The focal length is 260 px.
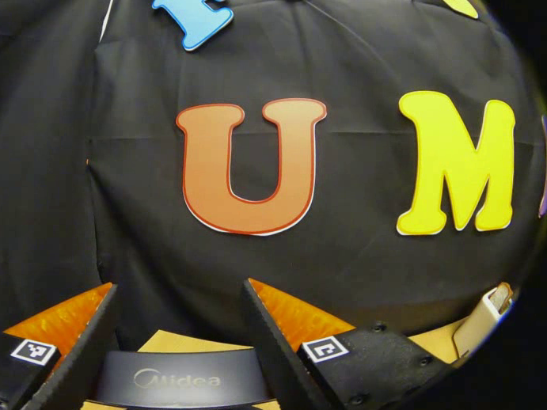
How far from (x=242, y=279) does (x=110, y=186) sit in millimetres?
399

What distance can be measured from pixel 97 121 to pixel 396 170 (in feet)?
2.284

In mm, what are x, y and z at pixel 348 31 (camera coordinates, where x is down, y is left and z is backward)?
(-362, -190, -370)

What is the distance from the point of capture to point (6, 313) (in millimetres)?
333

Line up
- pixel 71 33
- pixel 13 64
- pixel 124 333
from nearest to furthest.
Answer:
pixel 13 64 < pixel 71 33 < pixel 124 333

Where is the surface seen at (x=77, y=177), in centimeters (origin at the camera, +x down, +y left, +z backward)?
(-7.3, 49.4, -49.2)

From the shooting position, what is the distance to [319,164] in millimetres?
447

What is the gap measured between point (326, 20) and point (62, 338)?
2.009 ft

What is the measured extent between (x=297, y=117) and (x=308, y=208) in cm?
18.8

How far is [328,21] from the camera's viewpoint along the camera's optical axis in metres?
0.378

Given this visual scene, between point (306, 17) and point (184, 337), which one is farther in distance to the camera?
point (184, 337)

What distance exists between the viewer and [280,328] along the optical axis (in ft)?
0.339

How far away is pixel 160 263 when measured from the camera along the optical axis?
21.04 inches

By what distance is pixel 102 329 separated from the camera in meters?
0.087

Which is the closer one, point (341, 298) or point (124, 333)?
point (341, 298)

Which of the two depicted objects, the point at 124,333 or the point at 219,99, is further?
the point at 124,333

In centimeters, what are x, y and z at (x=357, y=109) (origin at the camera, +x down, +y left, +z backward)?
(-18.3, -16.5, -41.1)

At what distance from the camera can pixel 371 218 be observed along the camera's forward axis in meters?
0.435

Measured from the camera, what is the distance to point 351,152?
42.8 centimetres

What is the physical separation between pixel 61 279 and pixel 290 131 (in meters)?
0.706

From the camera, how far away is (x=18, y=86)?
303 millimetres

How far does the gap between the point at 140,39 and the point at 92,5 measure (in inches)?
11.04

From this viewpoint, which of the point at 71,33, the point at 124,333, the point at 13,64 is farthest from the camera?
the point at 124,333
